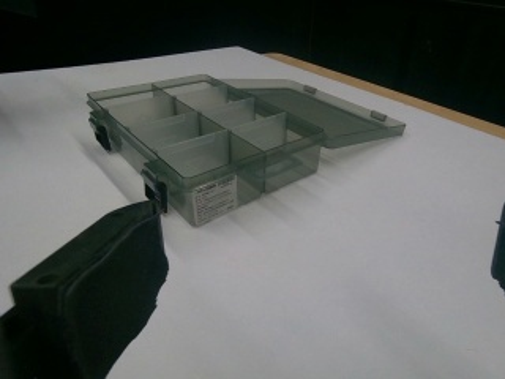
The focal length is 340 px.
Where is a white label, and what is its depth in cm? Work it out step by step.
Position in the image: (213, 195)
Endpoints: (192, 207), (235, 192)
Span in the image = √((235 - 192)² + (207 - 192)²) = 46 px
True span ≈ 3.3 cm
Depth = focal length · true span / span in the image = 340 · 3.3 / 46 = 24.4 cm
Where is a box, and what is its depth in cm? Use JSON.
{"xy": [221, 139], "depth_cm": 27.7}
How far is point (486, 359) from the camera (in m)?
0.174
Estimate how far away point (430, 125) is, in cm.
43.0
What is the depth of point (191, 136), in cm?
31.4
